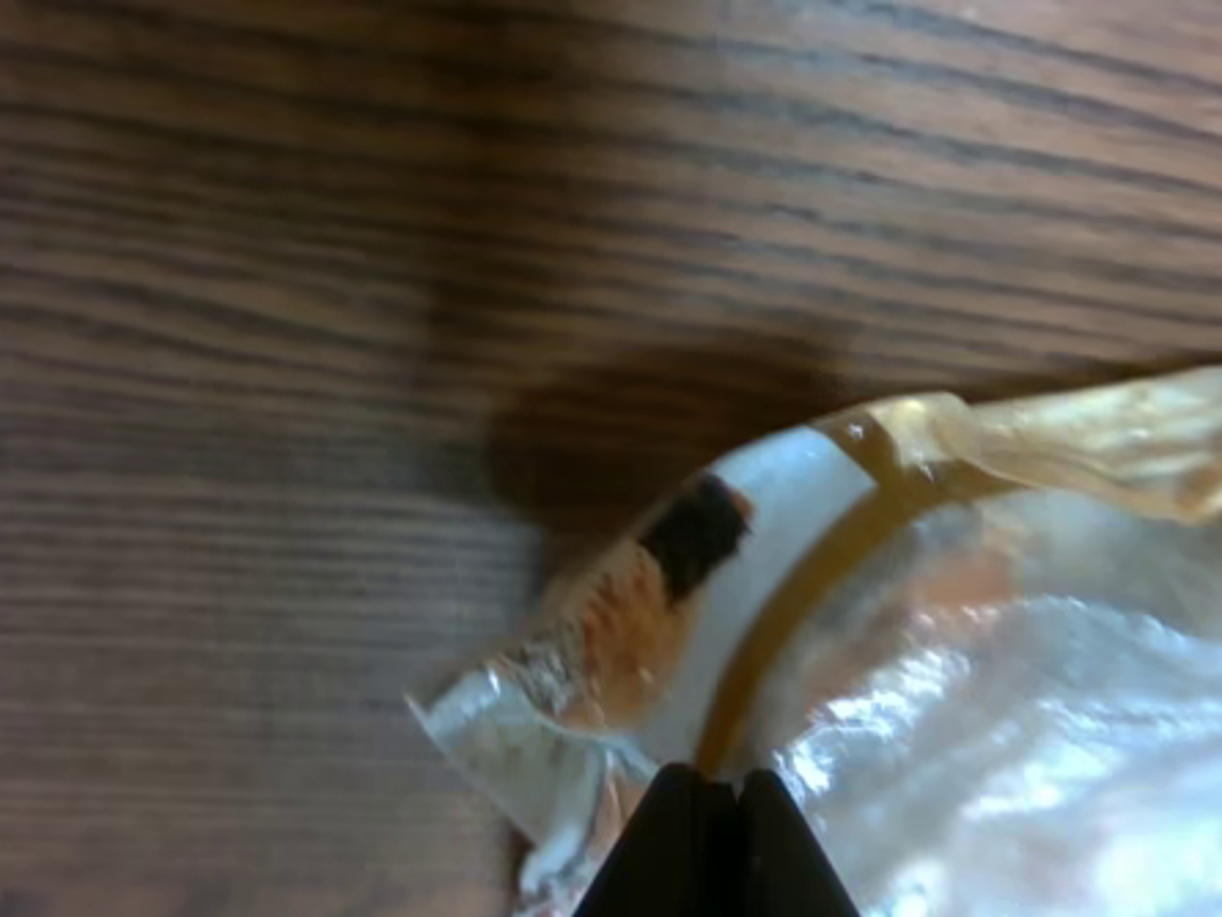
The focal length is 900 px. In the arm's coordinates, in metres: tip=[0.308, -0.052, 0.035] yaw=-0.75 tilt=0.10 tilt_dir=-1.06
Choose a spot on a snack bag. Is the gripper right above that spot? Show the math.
Snack bag: pixel (1135, 641)
Where the gripper would land: (696, 682)
Error right in the image ≈ 0.066 m
Error up in the image ≈ -0.006 m (measured parallel to the ground, though from here the point appears above the landing spot)
Image right, in the arm's axes = (cos(yaw), sin(yaw)) = (cos(-0.75), sin(-0.75)) = (0.732, -0.682)
Image up, in the arm's axes = (-sin(yaw), cos(yaw)) = (0.682, 0.732)
Move = error right × image right + error up × image up = 0.066 × (0.732, -0.682) + (-0.006) × (0.682, 0.732) = (0.044, -0.049) m
Goal = tip + move = (0.308, -0.052) + (0.044, -0.049) = (0.352, -0.101) m
Distance to move = √(0.044² + (-0.049)²) = 0.066 m
Lined up (within 0.02 m)? 0.066 ≥ 0.02, so no
